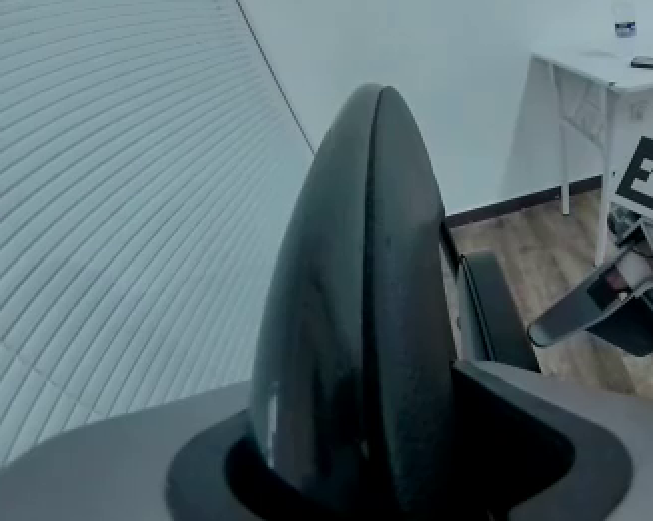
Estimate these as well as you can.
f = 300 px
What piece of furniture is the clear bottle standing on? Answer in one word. Table
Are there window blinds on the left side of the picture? Yes, white blinds cover the left side of the picture.
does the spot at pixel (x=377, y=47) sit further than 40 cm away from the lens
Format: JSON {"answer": true}
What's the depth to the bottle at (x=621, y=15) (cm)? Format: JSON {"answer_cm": 42.9}
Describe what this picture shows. A dark gripper fills the middle of a tilted view of a room with white blinds, a pale wall, a wood-look floor and a white table in the corner.
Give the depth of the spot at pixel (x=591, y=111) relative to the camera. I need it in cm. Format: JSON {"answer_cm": 68.7}
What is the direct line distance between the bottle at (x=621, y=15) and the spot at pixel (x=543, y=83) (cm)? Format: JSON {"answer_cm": 45.1}
